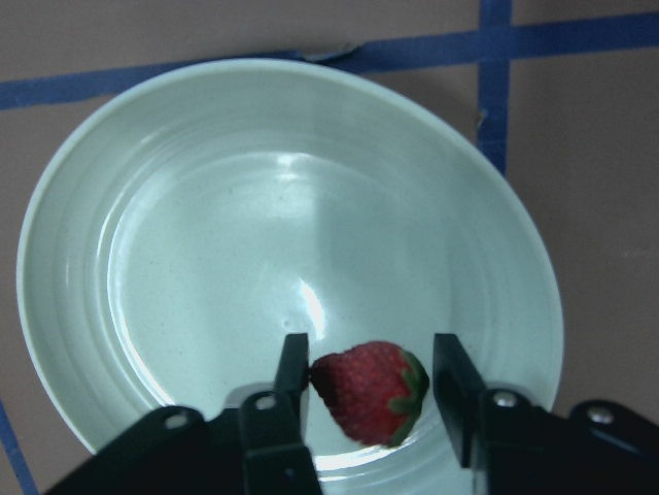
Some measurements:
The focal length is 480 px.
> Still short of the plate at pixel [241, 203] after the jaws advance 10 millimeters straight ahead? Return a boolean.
true
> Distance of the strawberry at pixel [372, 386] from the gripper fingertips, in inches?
approx. 0.8 inches
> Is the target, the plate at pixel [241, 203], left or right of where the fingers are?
left
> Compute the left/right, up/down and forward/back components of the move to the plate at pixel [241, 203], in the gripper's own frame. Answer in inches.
left by 1.9 inches, then up by 1.9 inches, then forward by 1.0 inches
